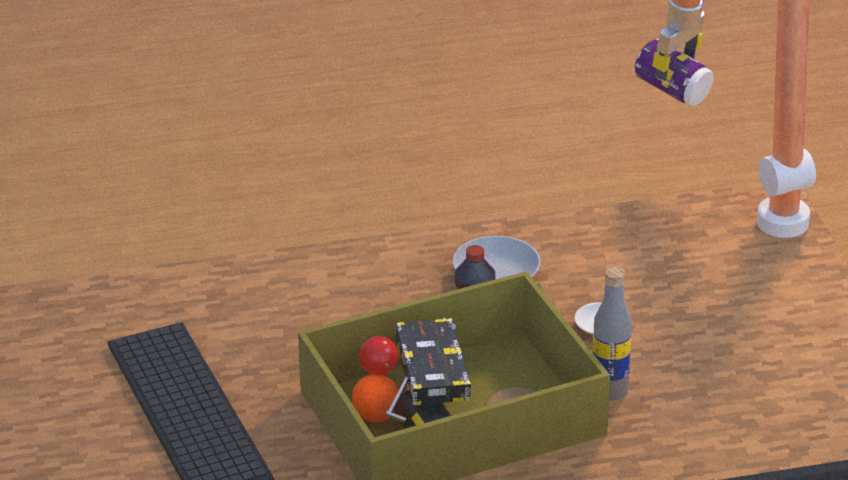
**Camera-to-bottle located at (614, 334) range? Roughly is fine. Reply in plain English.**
Its depth is about 4.1 metres.

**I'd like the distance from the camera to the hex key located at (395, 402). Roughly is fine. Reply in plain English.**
It's 4.0 metres away.

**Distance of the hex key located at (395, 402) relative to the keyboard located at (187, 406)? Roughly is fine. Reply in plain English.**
approx 0.4 metres

